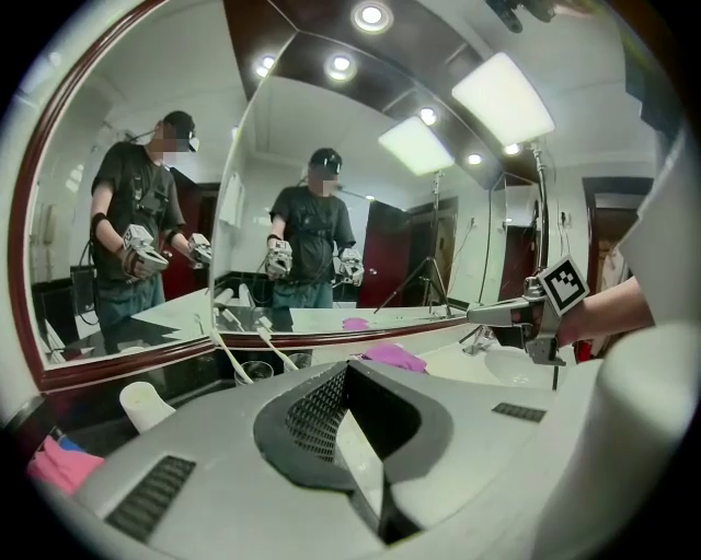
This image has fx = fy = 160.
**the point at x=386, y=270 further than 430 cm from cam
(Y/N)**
N.

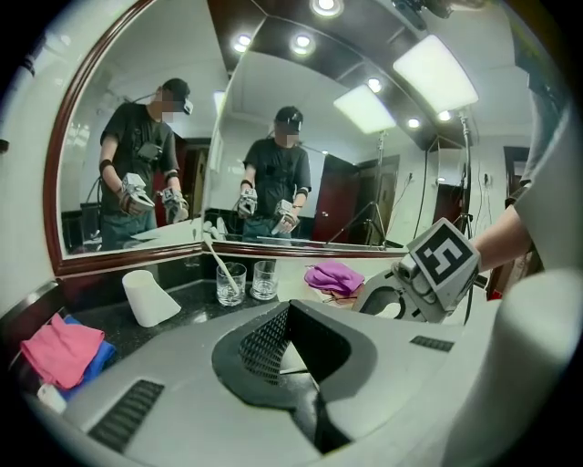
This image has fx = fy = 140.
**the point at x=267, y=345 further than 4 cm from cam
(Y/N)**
Y.

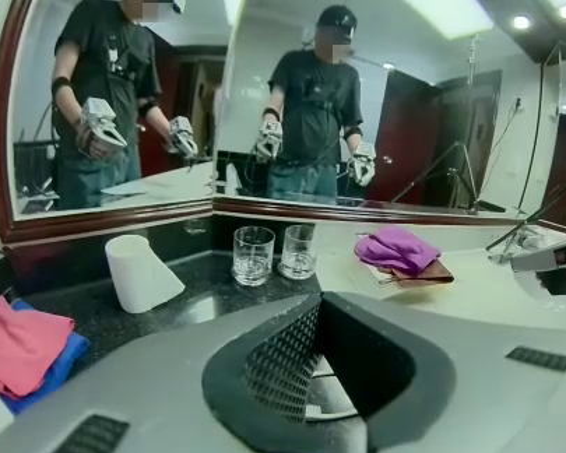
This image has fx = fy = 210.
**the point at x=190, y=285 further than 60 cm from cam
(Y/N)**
N.

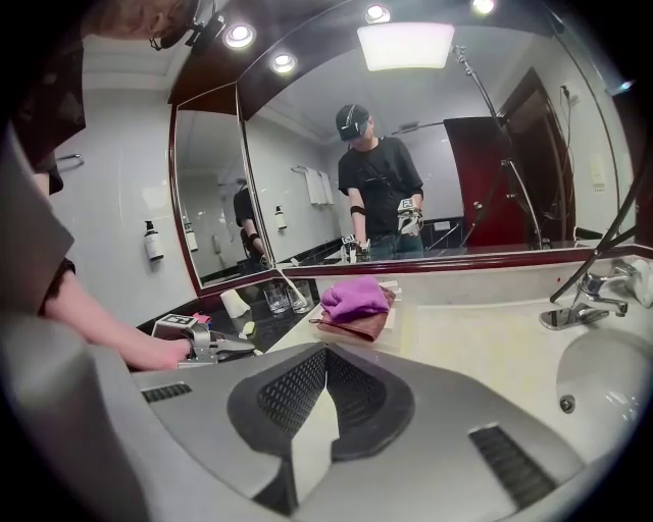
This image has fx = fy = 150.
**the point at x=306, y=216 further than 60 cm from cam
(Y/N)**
Y.

